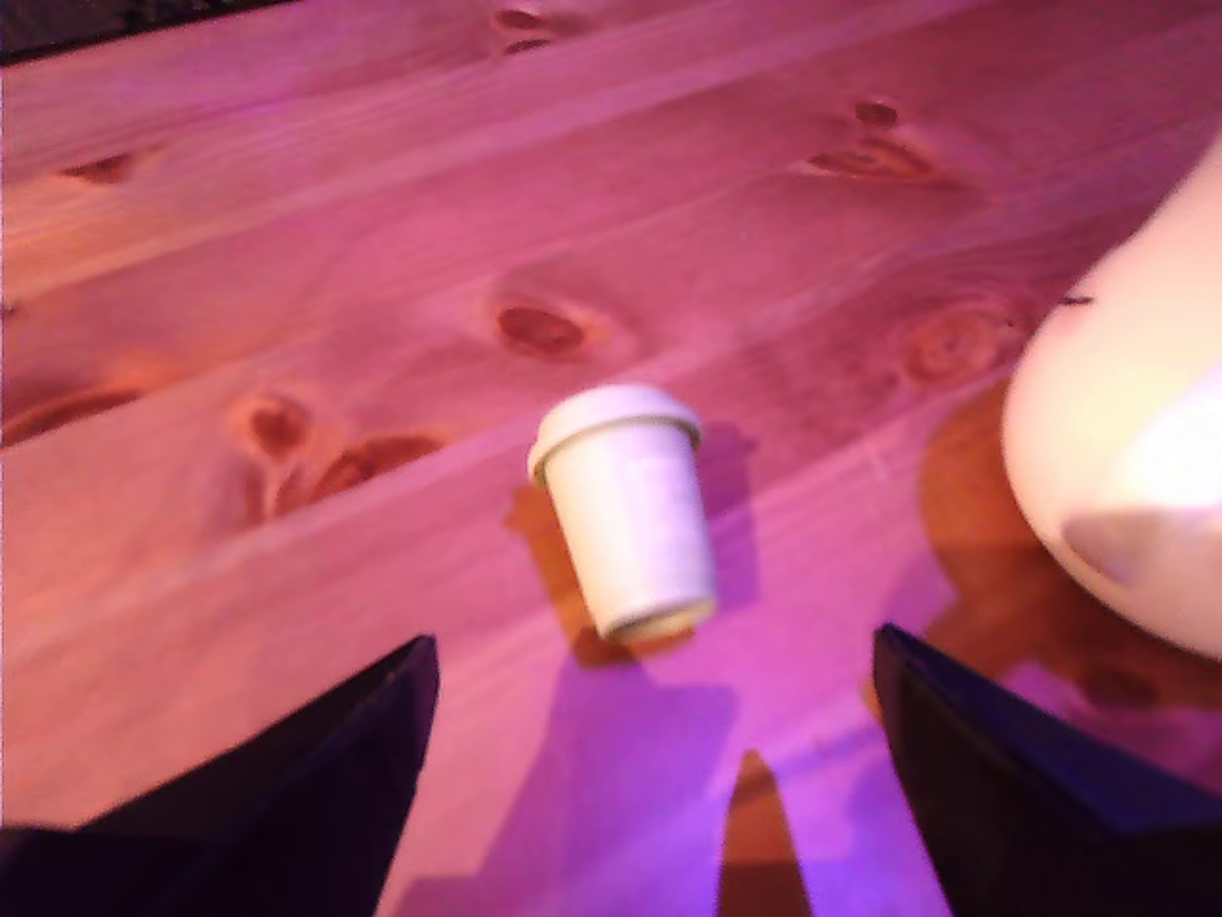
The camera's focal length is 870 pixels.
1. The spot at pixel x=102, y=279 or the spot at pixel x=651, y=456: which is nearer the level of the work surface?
The spot at pixel x=102, y=279.
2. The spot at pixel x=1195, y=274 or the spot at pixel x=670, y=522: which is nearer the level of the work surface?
The spot at pixel x=670, y=522.
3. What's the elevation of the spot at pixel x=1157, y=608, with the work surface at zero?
1.9 cm.
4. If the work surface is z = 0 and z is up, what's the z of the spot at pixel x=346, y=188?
0.0 cm.
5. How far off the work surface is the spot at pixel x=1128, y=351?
5.4 cm.
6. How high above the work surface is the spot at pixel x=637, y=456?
3.0 cm.
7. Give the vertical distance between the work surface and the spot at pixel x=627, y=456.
3.0 cm.
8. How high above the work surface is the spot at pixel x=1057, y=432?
3.6 cm.
